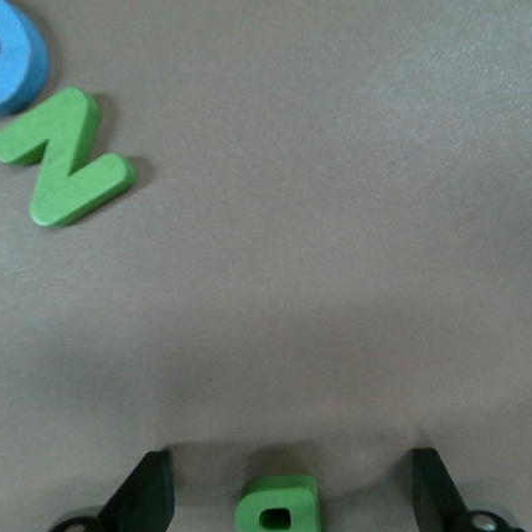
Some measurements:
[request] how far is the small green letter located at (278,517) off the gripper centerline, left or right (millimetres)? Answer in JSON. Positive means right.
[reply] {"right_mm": -3}
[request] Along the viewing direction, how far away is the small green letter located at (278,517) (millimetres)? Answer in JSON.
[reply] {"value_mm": 148}
